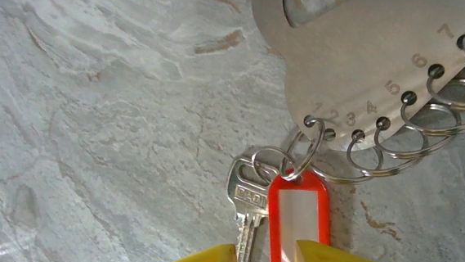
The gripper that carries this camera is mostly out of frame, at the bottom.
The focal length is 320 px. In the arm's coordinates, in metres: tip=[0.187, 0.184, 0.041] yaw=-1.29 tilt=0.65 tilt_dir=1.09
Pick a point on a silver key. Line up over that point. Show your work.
Silver key: at (248, 202)
Where the gripper would land: (299, 233)
Error right in the image ≈ -0.022 m
Error up in the image ≈ 0.010 m
Image right, in the arm's axes = (cos(yaw), sin(yaw)) = (cos(-1.29), sin(-1.29)) = (0.277, -0.961)
Image up, in the arm's axes = (-sin(yaw), cos(yaw)) = (0.961, 0.277)
Move = error right × image right + error up × image up = -0.022 × (0.277, -0.961) + 0.010 × (0.961, 0.277) = (0.004, 0.024) m
New position = tip + move = (0.187, 0.184) + (0.004, 0.024) = (0.191, 0.208) m
Distance to move = √(0.004² + 0.024²) = 0.024 m
Lined up before the move (within 0.02 m)? 0.024 ≥ 0.02, so no
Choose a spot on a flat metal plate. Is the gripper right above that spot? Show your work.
Flat metal plate: at (384, 30)
Where the gripper would land: (299, 233)
Error right in the image ≈ 0.031 m
Error up in the image ≈ 0.068 m
Image right, in the arm's axes = (cos(yaw), sin(yaw)) = (cos(-1.29), sin(-1.29)) = (0.277, -0.961)
Image up, in the arm's axes = (-sin(yaw), cos(yaw)) = (0.961, 0.277)
Move = error right × image right + error up × image up = 0.031 × (0.277, -0.961) + 0.068 × (0.961, 0.277) = (0.074, -0.011) m
New position = tip + move = (0.187, 0.184) + (0.074, -0.011) = (0.261, 0.173) m
Distance to move = √(0.074² + (-0.011)²) = 0.075 m
Lined up (within 0.02 m)? 0.075 ≥ 0.02, so no
